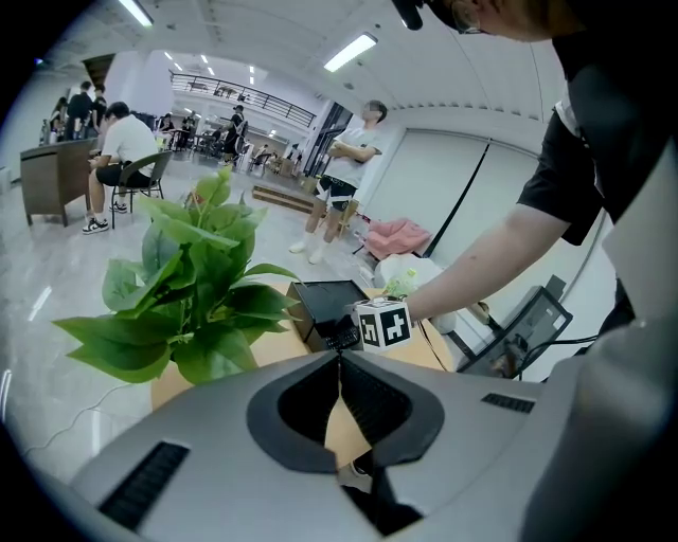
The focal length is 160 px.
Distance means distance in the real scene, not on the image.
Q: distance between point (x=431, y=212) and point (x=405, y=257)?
about 96 centimeters
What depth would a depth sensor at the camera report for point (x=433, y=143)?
about 209 centimeters
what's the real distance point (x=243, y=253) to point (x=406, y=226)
about 261 centimeters
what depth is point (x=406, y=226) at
about 235 centimeters
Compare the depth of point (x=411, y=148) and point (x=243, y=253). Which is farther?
point (x=411, y=148)
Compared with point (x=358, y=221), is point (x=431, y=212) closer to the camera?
yep
